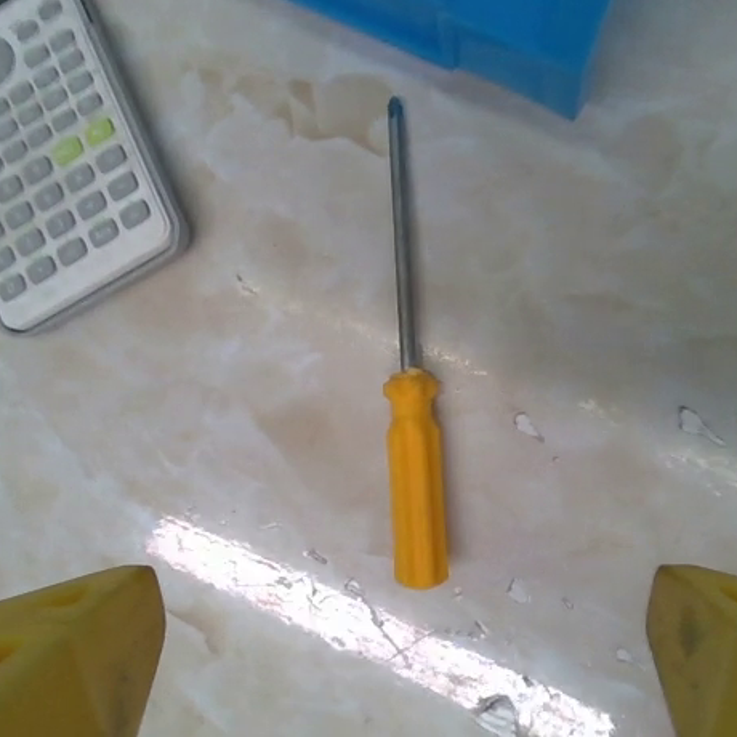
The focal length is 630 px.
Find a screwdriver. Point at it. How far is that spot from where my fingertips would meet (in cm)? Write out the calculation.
Where the fingertips would meet: pixel (406, 597), depth ≈ 9.3 cm
Screwdriver: pixel (414, 433), depth ≈ 20.1 cm
Ahead = object depth − fingertip depth = 20.1 − 9.3 = 10.8 cm
Right of the fingertips ≈ 0.3 cm
Down from the fingertips ≈ -1.2 cm
Distance = √(ahead² + right² + down²) = √(10.8² + 0.3² + (-1.2)²) = 10.9 cm
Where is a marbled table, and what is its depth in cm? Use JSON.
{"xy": [723, 289], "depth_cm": 19.8}
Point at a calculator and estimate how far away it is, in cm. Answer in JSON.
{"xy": [36, 146], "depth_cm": 23.1}
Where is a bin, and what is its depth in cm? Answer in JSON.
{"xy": [499, 16], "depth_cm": 16.0}
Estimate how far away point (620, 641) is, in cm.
20.1
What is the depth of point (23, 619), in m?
0.07
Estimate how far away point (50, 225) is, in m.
0.23
